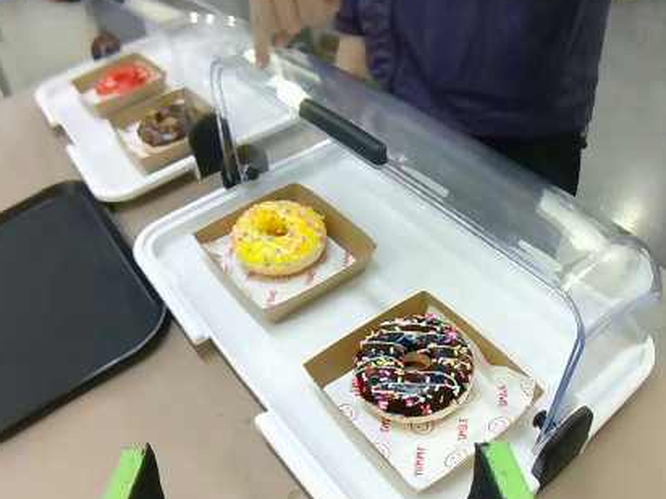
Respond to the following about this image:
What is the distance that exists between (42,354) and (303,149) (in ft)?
1.217

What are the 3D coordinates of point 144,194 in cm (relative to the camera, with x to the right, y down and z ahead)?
(-23.6, -7.0, 70.6)

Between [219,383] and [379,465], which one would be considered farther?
[219,383]

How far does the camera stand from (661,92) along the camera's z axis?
2536mm

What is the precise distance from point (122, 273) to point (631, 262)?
0.491m

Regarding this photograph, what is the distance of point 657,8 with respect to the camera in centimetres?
342.7

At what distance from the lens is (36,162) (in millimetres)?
791

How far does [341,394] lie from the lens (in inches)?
18.12

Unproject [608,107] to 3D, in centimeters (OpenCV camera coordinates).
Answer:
(126.3, -66.8, 243.6)

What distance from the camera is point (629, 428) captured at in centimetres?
41.7

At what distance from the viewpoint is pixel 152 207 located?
0.682 m

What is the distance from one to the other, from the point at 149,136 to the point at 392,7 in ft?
1.225

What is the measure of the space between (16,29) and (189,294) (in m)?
3.004

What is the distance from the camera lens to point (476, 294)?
534 millimetres

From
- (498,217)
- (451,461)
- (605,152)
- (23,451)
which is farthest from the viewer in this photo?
(605,152)

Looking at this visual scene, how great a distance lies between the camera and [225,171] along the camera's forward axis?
2.070 ft

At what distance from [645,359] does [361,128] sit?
0.303m

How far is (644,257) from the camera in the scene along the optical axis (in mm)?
341

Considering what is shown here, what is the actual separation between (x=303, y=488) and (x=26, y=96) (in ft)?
3.050

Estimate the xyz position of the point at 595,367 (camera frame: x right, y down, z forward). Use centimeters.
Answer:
(17.0, 7.5, 34.6)

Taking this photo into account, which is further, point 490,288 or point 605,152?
point 605,152

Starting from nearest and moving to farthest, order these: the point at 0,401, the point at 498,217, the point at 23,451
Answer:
the point at 498,217 → the point at 23,451 → the point at 0,401

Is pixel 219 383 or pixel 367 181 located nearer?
pixel 219 383
